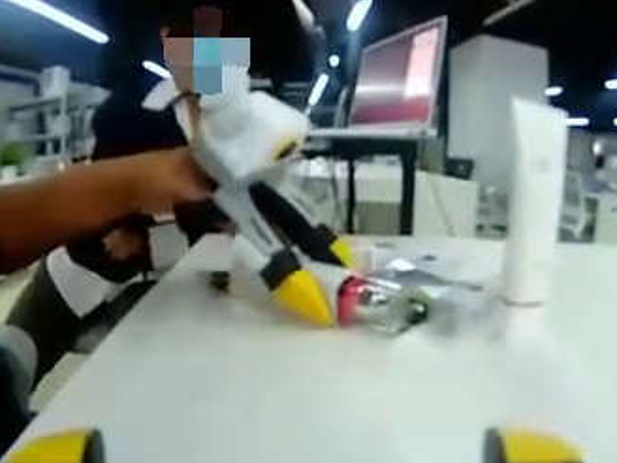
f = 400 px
Operator: Is the bottle at [367, 305] at a shallower depth than the spot at pixel [488, 157]? (yes/no)
Robot: Yes.
Operator: what is distance between the tall tube at [535, 224] and the bottle at [367, 305]
I need it in inches. A rough figure will do. Leave out the unit.
Robot: 6
Operator: Given 4 inches, is the tall tube at [535, 224] nearer the camera than that? (yes/no)
Robot: No.
Operator: what depth is the spot at pixel [21, 74] at
I need it in inches. A rough figure will do. Leave out the unit.
Robot: 176
